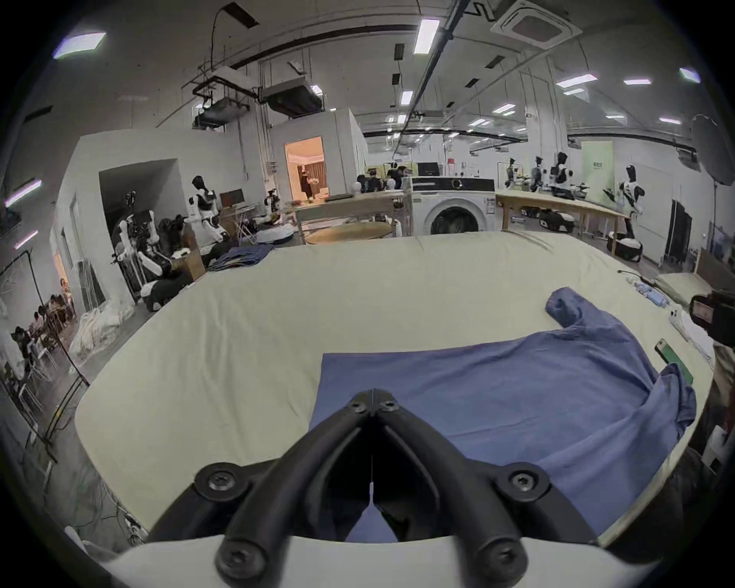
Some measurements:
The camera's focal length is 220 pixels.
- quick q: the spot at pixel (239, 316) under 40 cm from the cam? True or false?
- False.
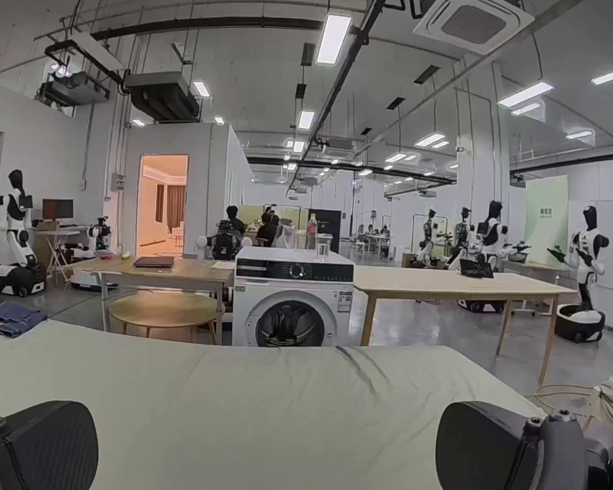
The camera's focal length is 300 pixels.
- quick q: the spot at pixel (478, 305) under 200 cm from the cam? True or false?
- False.
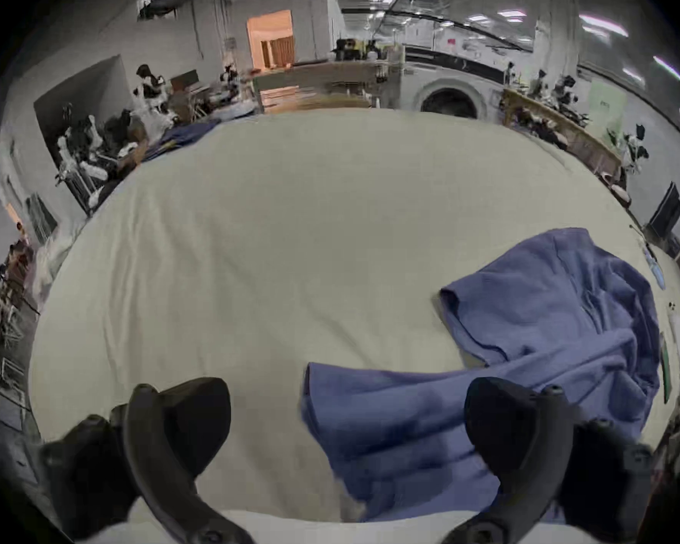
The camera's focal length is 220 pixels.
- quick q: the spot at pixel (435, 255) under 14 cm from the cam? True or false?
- False.
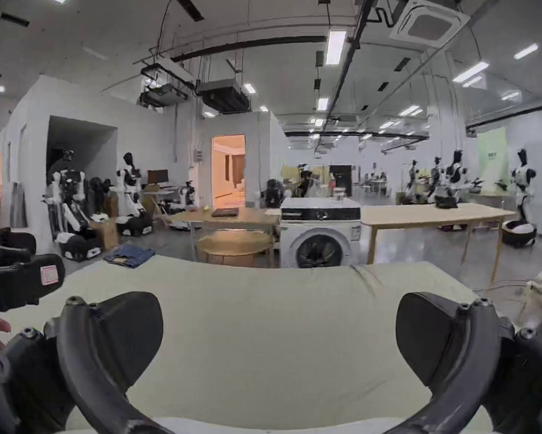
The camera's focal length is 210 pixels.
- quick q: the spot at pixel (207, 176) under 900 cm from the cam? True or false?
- True.
